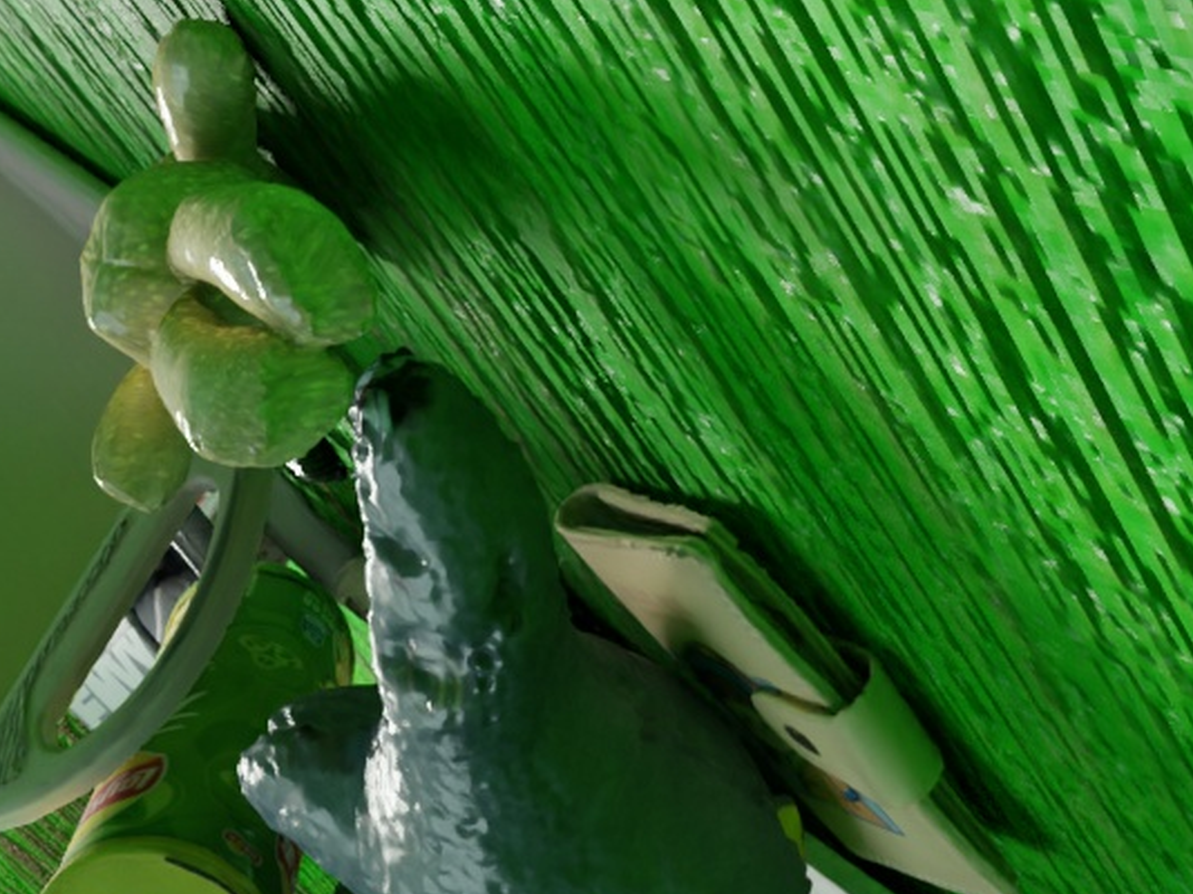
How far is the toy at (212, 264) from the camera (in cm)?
43.1
